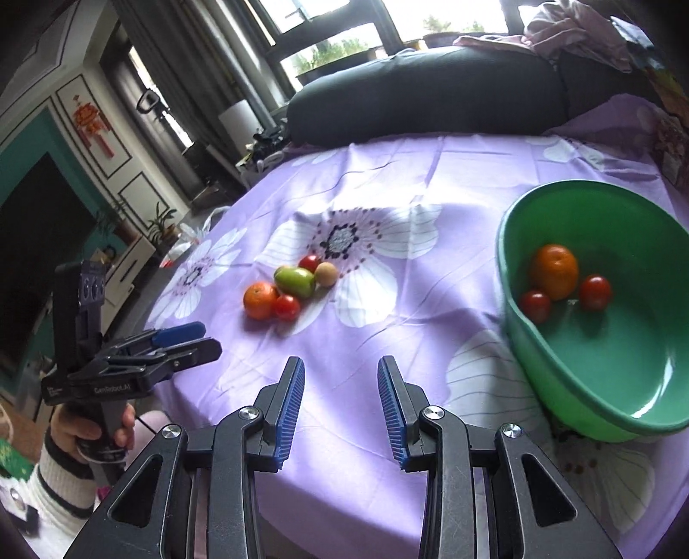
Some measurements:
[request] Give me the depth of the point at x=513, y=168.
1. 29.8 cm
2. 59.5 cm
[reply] 1
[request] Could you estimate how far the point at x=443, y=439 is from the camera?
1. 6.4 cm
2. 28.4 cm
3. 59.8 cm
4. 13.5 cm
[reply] 1
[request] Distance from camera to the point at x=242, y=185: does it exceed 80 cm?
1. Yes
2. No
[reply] 1
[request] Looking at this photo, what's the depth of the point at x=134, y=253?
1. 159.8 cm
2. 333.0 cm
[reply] 1
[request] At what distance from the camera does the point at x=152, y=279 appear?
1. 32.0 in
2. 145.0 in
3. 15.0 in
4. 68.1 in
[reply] 4
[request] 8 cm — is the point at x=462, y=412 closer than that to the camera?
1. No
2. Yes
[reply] 1
